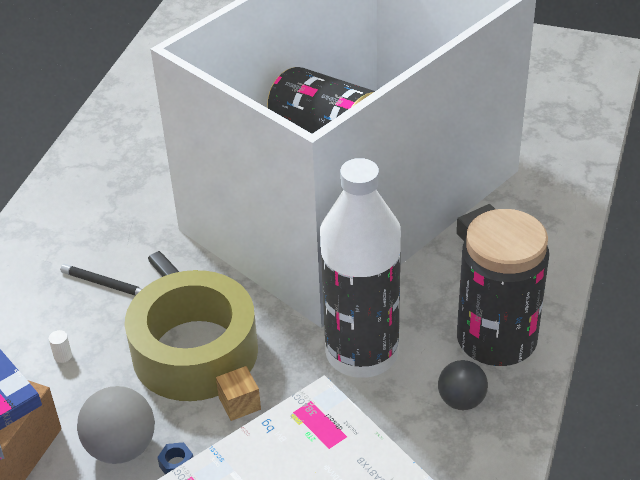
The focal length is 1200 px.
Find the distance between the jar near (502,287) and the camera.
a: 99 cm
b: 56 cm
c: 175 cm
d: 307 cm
a
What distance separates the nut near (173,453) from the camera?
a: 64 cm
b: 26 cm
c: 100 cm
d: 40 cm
c
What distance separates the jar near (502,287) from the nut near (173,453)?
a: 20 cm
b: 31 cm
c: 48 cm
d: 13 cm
b
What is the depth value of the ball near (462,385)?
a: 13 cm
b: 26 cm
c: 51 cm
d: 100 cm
d
